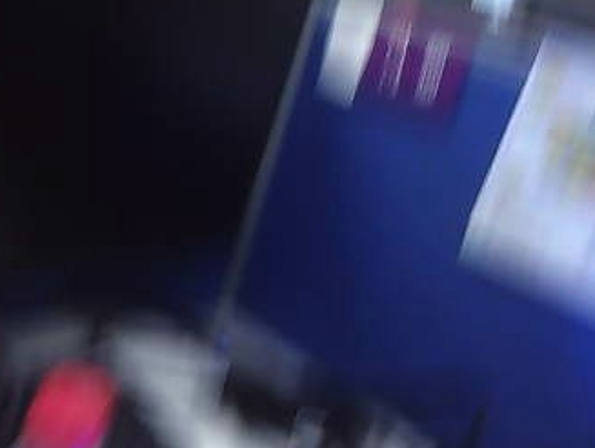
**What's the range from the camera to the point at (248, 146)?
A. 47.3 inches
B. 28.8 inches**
B

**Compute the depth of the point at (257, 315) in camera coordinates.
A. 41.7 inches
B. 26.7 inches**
A

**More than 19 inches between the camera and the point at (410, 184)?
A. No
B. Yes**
B

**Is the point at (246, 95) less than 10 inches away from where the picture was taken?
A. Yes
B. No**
B

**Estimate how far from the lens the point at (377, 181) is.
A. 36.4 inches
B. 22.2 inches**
A

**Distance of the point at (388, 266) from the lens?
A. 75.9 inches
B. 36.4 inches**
B

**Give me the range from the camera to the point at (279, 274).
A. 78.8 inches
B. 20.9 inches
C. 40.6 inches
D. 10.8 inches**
C

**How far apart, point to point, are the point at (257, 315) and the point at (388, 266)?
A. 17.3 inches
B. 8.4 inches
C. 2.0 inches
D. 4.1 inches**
B

